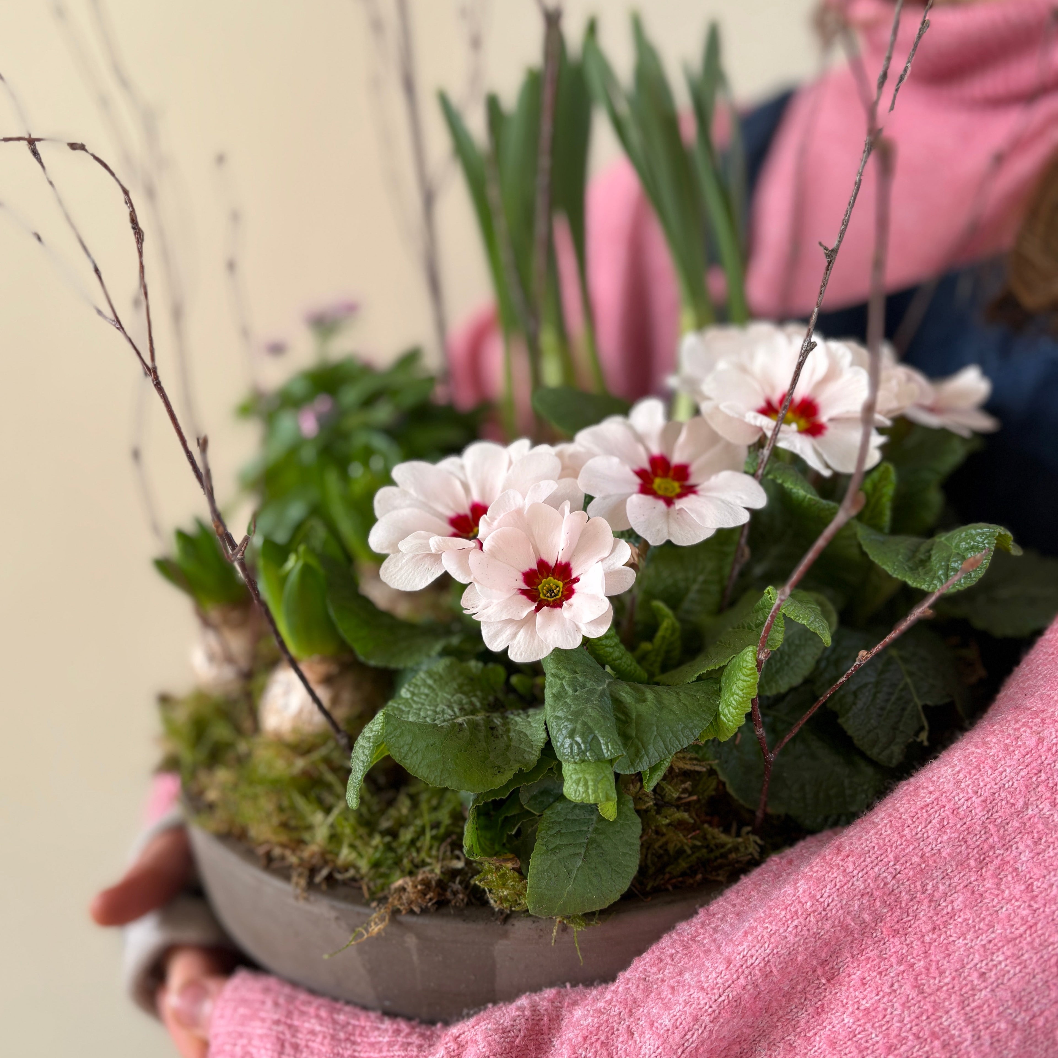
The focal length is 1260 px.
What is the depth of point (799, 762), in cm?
45.9
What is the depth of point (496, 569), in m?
0.410
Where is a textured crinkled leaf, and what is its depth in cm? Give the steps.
Pixel: (802, 767)
Edges: (711, 744), (882, 793)
Apparent span = √((882 − 711)² + (793 − 744)²) = 178 px
Real span ≈ 6.5 cm
Depth = focal length × real span / apparent span = 1260 × 6.5 / 178 = 46.0 cm
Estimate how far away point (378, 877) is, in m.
0.473
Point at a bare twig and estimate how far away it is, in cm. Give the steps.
Pixel: (856, 668)
Edges: (756, 826), (981, 551)
Apparent span = √((981 − 756)² + (826 − 551)²) = 355 px
Real span ≈ 11.3 cm
Depth = focal length × real span / apparent span = 1260 × 11.3 / 355 = 40.1 cm
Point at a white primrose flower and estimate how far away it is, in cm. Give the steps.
Pixel: (456, 508)
Edges: (374, 550), (553, 453)
Apparent span = √((553 − 374)² + (550 − 453)²) = 204 px
Real span ≈ 7.2 cm
Depth = focal length × real span / apparent span = 1260 × 7.2 / 204 = 44.5 cm
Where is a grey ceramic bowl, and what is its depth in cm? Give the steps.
Pixel: (419, 945)
Edges: (220, 919), (707, 903)
Apparent span = √((707 − 220)² + (919 − 903)²) = 487 px
Real span ≈ 18.0 cm
Depth = focal length × real span / apparent span = 1260 × 18.0 / 487 = 46.6 cm
